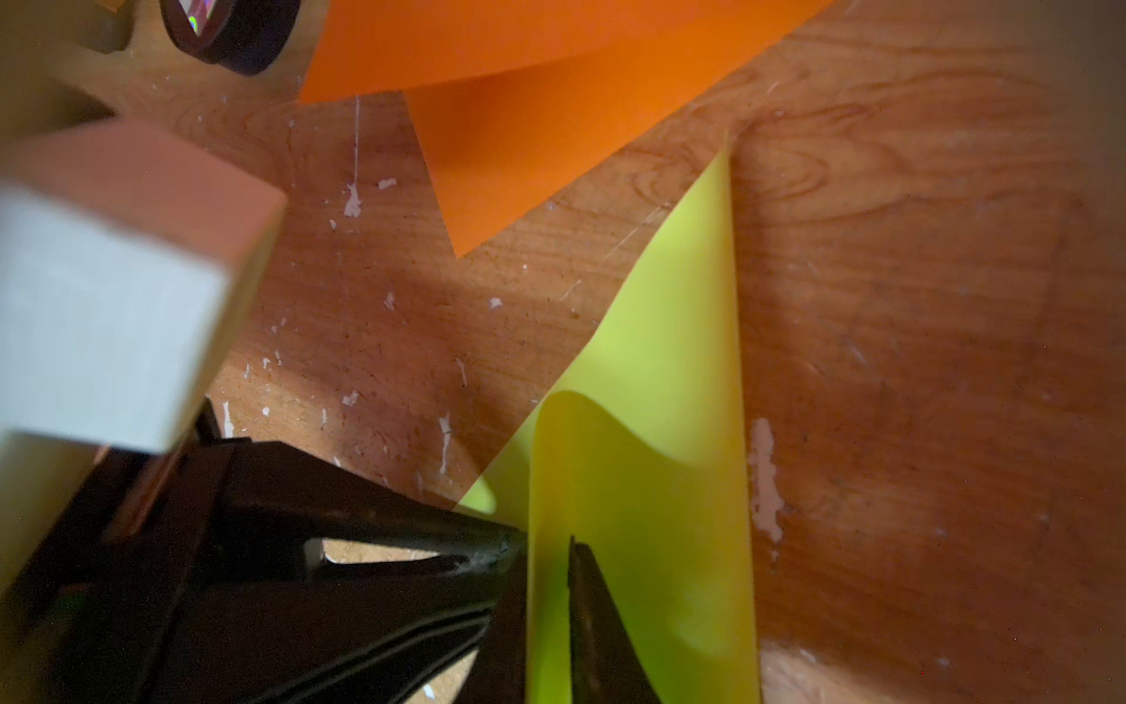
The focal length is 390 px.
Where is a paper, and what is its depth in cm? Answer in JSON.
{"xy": [643, 389], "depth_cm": 10.7}
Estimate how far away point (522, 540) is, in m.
0.123
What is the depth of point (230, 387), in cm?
21.4
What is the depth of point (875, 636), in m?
0.089
